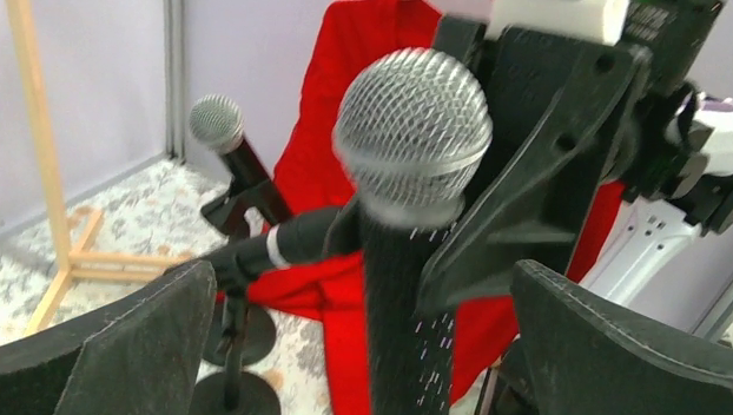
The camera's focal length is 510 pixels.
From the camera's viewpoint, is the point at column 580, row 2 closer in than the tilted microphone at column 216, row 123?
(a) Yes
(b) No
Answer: a
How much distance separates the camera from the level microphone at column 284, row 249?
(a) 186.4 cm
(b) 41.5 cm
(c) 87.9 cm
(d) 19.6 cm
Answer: b
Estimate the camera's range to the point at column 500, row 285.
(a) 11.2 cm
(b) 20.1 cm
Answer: b
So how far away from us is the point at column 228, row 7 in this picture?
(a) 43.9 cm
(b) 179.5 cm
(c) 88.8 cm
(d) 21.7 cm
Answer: c
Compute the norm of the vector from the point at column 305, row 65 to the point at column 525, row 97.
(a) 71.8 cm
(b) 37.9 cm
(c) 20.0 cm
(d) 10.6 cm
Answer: a
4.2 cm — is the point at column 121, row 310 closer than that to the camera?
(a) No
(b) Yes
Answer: a
